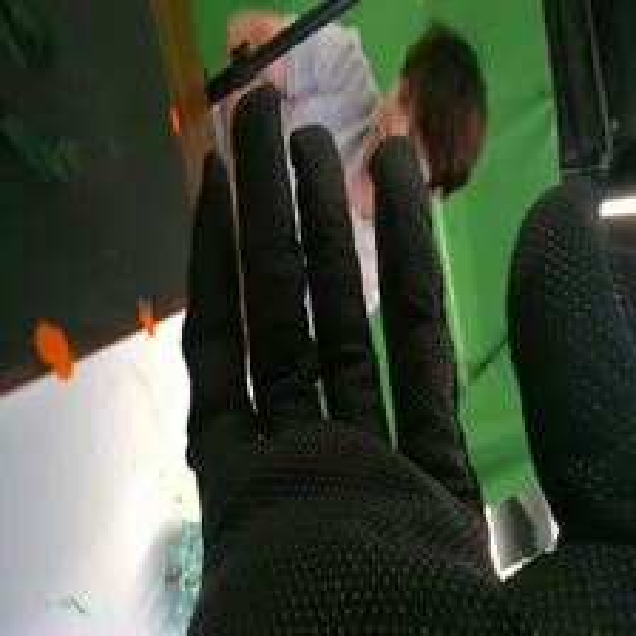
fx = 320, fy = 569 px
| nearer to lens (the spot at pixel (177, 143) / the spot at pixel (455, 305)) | the spot at pixel (177, 143) |
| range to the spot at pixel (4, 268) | 16.8 cm |
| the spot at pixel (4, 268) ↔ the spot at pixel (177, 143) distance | 23.8 cm |
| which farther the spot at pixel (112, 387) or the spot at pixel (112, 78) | the spot at pixel (112, 78) |
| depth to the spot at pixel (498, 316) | 136.1 cm |
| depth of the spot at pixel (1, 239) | 17.0 cm |
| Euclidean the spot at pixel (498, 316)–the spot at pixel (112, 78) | 143.7 cm |
